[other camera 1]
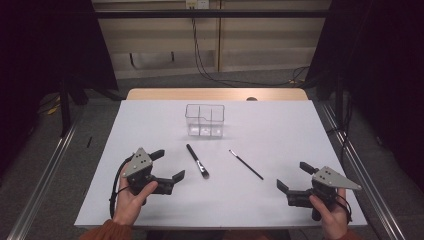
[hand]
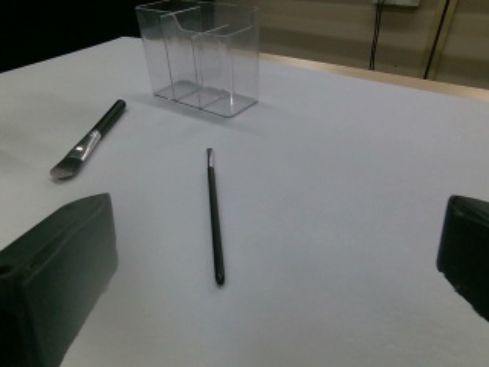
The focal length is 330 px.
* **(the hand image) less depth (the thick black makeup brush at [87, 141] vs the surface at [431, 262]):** the surface at [431, 262]
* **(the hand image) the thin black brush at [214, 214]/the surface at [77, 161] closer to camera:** the thin black brush at [214, 214]
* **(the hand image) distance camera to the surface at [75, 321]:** 7 cm
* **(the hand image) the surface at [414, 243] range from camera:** 21 cm
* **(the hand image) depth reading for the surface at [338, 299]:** 18 cm
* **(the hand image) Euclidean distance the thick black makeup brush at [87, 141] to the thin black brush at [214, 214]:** 16 cm
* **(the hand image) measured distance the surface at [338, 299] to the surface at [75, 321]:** 14 cm
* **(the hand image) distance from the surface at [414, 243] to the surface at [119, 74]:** 44 cm
